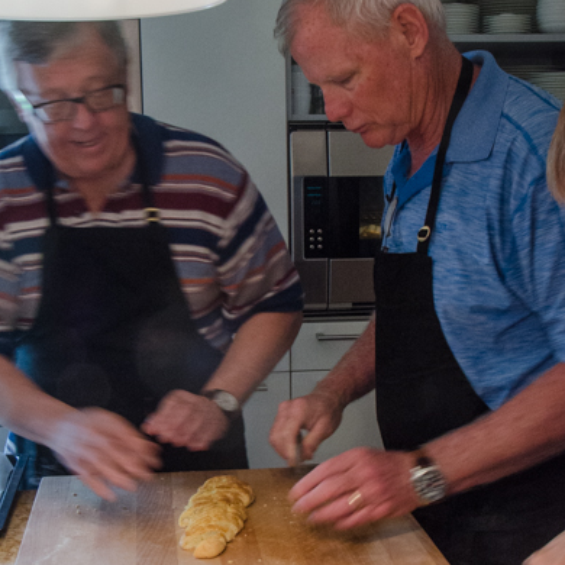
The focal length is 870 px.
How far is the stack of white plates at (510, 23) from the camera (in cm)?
306.2
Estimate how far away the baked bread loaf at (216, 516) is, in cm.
134.5
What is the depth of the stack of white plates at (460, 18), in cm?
303.1
